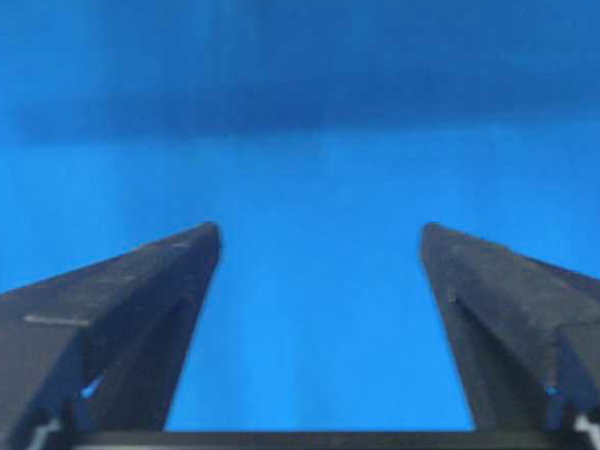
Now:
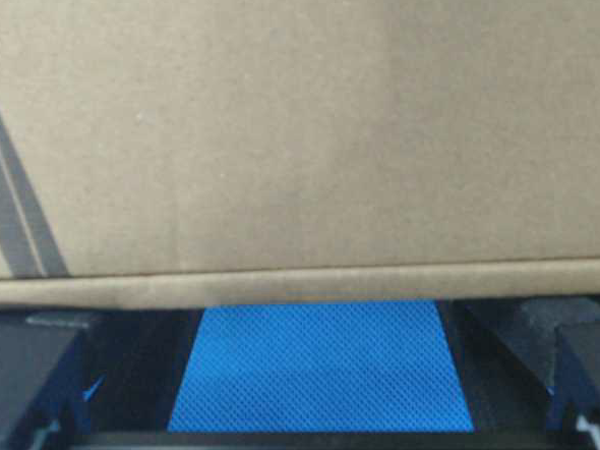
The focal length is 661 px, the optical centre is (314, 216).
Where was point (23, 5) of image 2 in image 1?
out of view
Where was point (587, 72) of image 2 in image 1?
out of view
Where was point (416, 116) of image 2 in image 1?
out of view
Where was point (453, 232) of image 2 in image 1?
out of view
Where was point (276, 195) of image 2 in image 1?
out of view
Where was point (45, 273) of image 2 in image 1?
out of view
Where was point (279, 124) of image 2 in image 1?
out of view
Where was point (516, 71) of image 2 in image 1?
out of view
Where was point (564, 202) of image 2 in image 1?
out of view
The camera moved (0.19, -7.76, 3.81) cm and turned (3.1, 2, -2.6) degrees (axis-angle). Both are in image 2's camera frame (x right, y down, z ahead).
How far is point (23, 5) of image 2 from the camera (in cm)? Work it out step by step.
In image 1: out of view, so can't triangulate
Estimated depth ≈ 8.0 cm
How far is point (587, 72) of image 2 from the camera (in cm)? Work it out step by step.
In image 1: out of view, so can't triangulate
Estimated depth ≈ 8.2 cm
